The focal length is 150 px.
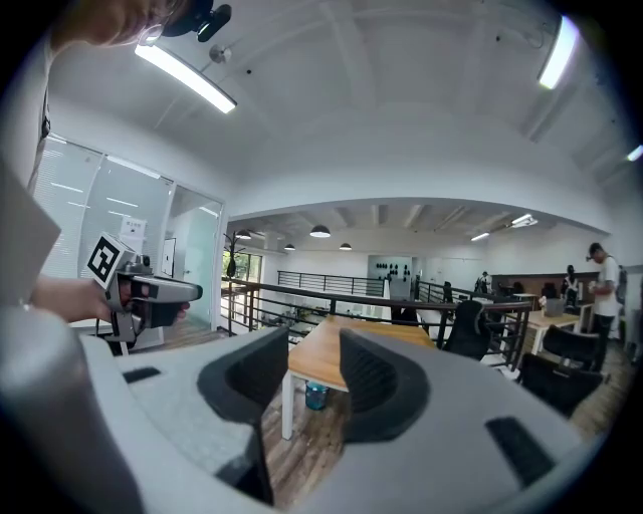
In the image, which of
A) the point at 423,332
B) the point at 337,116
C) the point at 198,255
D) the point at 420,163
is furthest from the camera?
the point at 198,255

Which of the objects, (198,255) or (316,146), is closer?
(316,146)

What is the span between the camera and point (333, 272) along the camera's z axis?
24.944 feet

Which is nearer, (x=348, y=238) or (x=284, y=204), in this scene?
(x=284, y=204)

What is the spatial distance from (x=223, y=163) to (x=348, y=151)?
223.8 cm

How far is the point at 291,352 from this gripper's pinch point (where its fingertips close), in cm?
95.4

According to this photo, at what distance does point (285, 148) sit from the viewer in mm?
2339

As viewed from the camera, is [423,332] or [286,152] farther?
[286,152]

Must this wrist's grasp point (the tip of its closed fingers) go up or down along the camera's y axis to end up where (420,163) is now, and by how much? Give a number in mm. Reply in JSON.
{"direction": "up", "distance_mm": 1229}

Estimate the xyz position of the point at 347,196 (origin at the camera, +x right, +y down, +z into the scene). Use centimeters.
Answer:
(41.0, -74.1, 182.6)

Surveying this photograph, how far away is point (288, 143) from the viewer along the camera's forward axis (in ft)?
7.616

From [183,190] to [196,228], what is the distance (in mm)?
915

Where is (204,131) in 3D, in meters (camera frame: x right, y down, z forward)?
(-1.920, -2.157, 1.828)

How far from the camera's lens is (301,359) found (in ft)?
2.578

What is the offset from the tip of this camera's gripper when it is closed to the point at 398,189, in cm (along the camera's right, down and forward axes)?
(101.2, -84.0, 149.6)

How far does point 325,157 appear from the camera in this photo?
6.683ft

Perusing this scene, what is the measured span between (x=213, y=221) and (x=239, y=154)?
1.541 metres

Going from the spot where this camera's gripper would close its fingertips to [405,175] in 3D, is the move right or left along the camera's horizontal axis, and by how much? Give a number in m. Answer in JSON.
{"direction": "right", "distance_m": 1.134}

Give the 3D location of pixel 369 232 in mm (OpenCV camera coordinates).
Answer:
(2659, -1085, 7102)

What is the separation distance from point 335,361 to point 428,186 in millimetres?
2033

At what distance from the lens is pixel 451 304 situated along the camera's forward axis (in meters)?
1.299

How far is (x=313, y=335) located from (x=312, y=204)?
5.293ft

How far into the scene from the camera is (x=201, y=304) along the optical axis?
2.339 meters

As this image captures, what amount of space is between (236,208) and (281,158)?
4.046ft

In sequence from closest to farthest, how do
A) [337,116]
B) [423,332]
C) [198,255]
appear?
[423,332] → [337,116] → [198,255]

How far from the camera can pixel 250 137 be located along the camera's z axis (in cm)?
236.3

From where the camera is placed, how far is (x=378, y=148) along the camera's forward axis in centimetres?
175.8
